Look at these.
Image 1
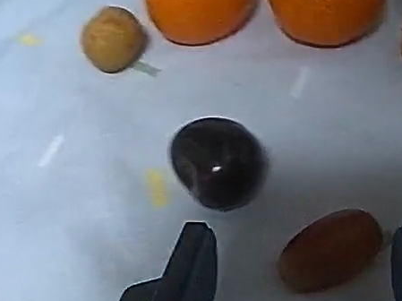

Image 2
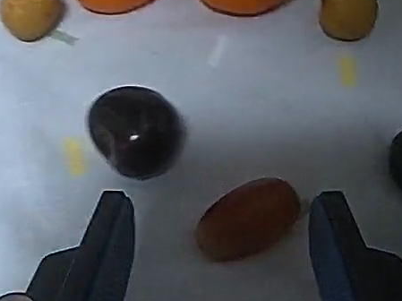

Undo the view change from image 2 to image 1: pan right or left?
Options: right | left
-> right
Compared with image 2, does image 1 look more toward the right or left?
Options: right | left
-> left
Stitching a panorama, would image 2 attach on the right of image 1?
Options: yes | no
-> yes
